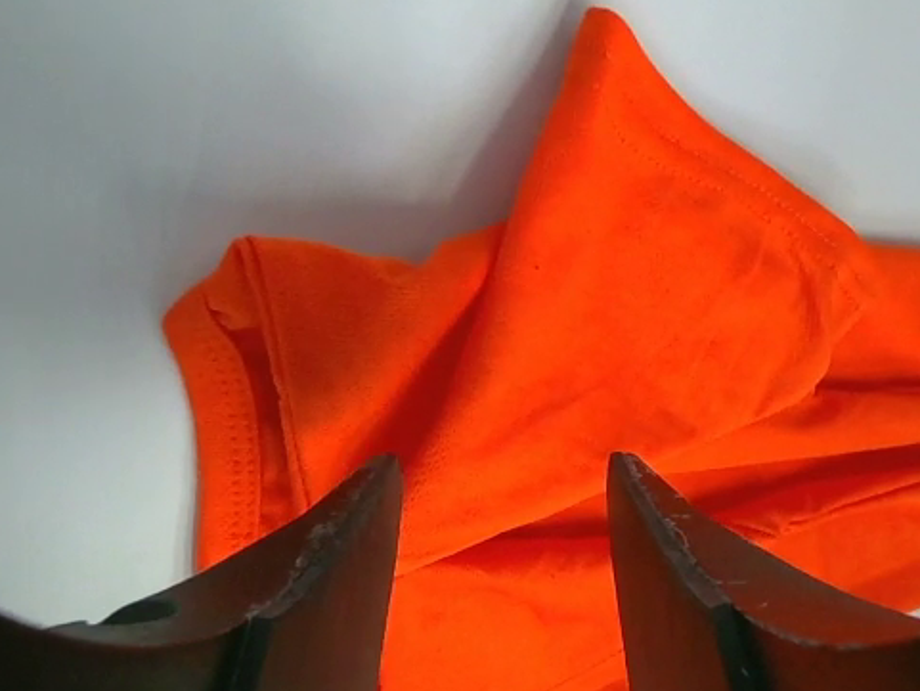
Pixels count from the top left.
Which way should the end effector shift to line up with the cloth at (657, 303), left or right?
Right.
